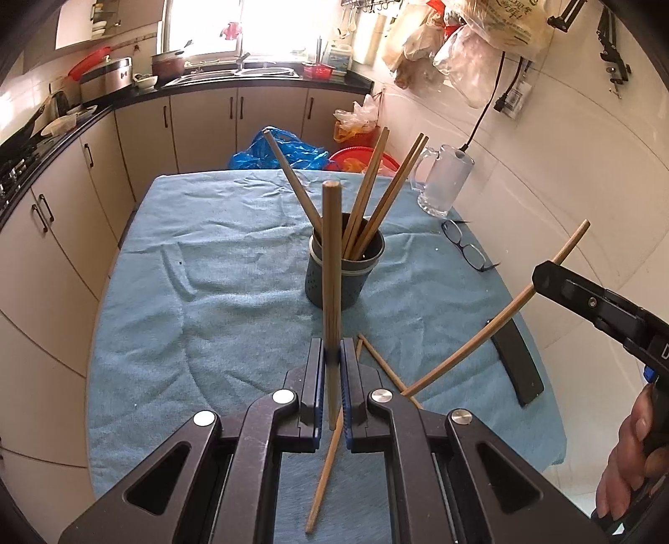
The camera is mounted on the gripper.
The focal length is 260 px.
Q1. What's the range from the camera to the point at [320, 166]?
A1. Looks like 716 mm.

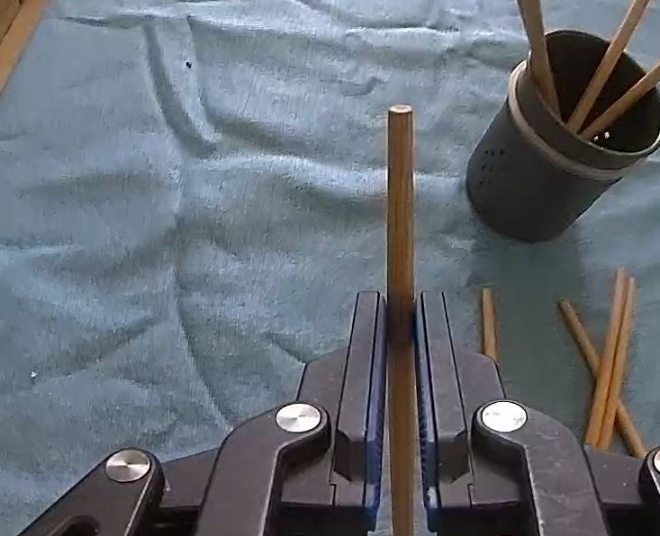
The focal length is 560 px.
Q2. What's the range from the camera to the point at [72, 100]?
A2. Looks like 305 mm.

